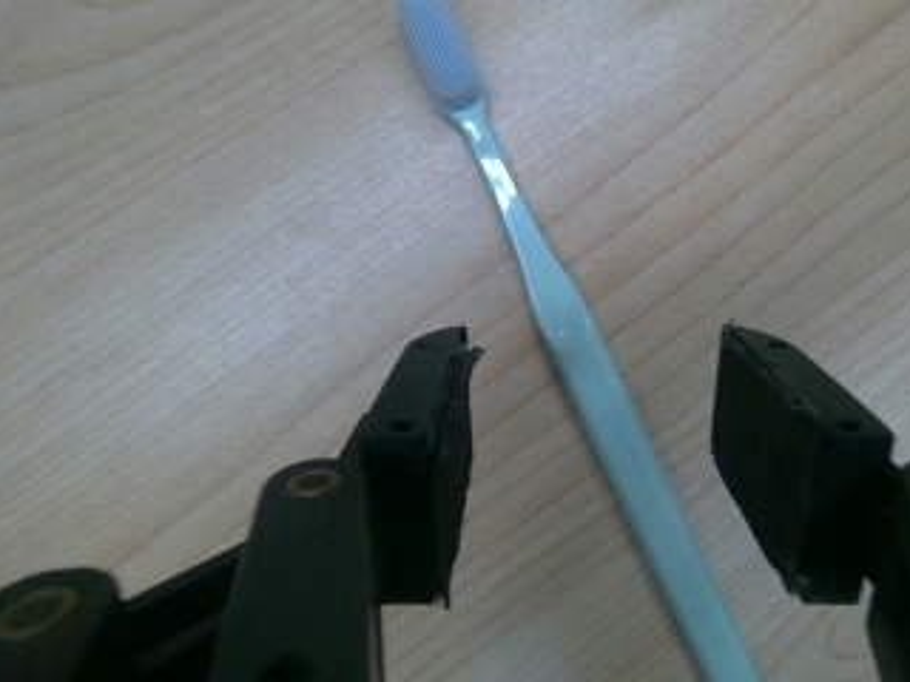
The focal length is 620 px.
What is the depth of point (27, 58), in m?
0.140
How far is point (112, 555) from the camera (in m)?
0.153
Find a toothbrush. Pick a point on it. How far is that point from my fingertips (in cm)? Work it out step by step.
Where the fingertips would meet: pixel (581, 382), depth: about 11.4 cm
Toothbrush: pixel (433, 35), depth: about 13.7 cm
Forward = object depth - fingertip depth = 13.7 - 11.4 = 2.3 cm
Right of the fingertips: about -3.1 cm
Down from the fingertips: about -7.6 cm
Total distance = sqrt(forward^2 + right^2 + down^2) = sqrt(2.3^2 + (-3.1)^2 + (-7.6)^2) = 8.5 cm
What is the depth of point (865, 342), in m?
0.153
